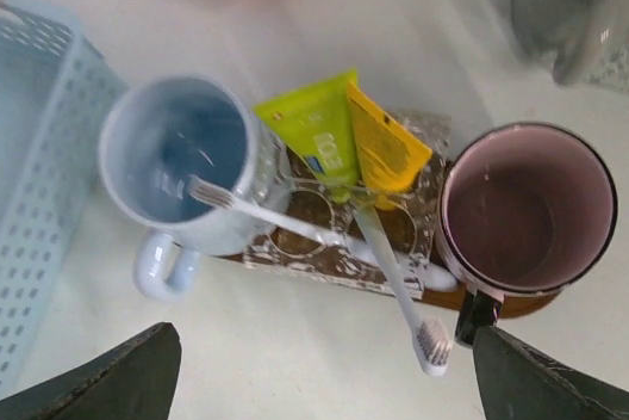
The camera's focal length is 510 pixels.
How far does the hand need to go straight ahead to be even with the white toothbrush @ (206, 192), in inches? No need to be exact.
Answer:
5 in.
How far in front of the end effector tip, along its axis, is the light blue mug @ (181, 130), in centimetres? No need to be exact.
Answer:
22 cm.
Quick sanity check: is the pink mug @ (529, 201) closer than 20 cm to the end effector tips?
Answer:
Nope.
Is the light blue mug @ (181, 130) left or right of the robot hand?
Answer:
Left.
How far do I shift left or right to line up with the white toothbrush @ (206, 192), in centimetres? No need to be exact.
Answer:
7 cm left.
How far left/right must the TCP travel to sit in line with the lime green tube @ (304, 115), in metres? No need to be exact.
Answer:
0.01 m left.
